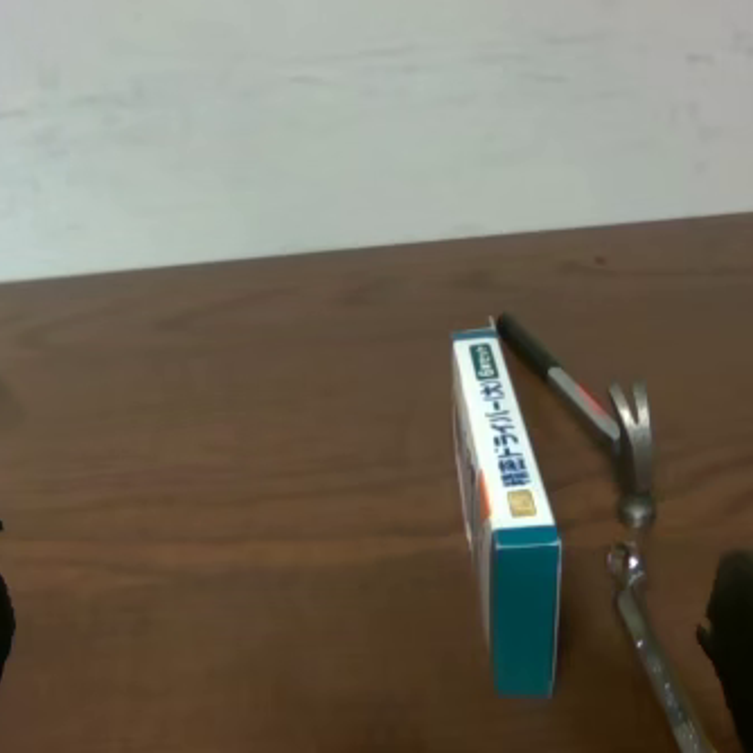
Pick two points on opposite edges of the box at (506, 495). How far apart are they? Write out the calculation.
Actual span ~ 14.6 cm
Opposite edges: (477, 329), (541, 695)
Span in the image = sqrt((541 - 477)**2 + (695 - 329)**2) = 372 px
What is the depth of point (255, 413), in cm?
42.6
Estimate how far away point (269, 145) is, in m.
0.575
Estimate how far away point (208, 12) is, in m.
0.522
